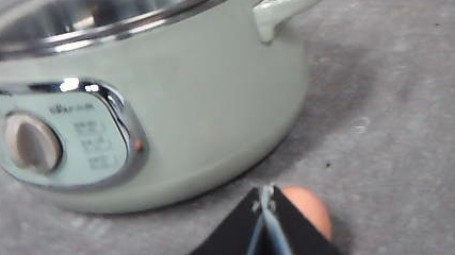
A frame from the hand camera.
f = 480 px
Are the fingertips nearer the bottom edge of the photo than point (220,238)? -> no
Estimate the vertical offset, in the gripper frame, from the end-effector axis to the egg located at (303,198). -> down by 0.072 meters
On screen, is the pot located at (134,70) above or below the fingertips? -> above
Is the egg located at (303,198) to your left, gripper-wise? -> no
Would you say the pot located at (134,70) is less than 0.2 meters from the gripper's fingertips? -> yes
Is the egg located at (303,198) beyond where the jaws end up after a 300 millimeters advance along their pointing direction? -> no
